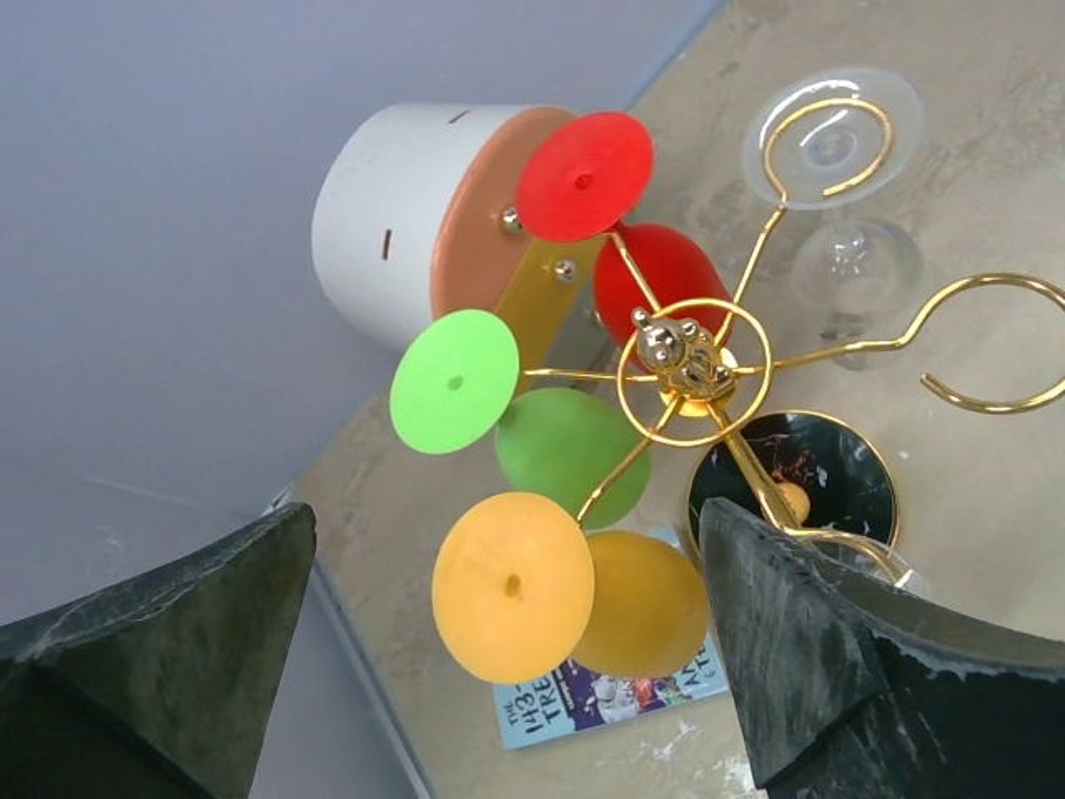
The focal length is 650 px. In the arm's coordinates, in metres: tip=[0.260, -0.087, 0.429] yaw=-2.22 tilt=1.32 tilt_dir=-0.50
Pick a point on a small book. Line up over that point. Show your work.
Small book: at (571, 699)
Spot straight below the gripper: (798, 652)
Gap right in the image ≈ -0.179 m
Gap up in the image ≈ -0.029 m
Image right, in the arm's axes = (cos(yaw), sin(yaw)) = (cos(-2.22), sin(-2.22)) = (-0.605, -0.797)
Image up, in the arm's axes = (-sin(yaw), cos(yaw)) = (0.797, -0.605)
Move = gap right * image right + gap up * image up = -0.179 * (-0.605, -0.797) + (-0.029) * (0.797, -0.605) = (0.085, 0.160) m
New position = tip + move = (0.260, -0.087) + (0.085, 0.160) = (0.345, 0.073) m
Length of the move = sqrt(0.085^2 + 0.160^2) = 0.181 m
Lined up before moving (within 0.02 m)? 0.181 >= 0.02, so no
